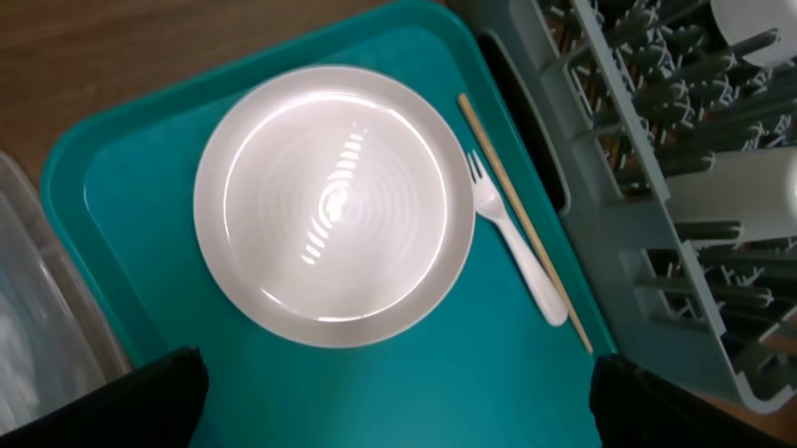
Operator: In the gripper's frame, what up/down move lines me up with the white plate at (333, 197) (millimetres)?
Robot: Down by 34 millimeters.
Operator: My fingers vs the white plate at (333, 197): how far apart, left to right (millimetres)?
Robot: Left by 46 millimeters.
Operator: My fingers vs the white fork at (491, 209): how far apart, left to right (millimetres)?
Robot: Right by 71 millimeters.
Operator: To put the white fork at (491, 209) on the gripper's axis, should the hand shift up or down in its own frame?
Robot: Down.
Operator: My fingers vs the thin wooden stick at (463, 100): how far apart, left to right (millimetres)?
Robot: Right by 50 millimeters.
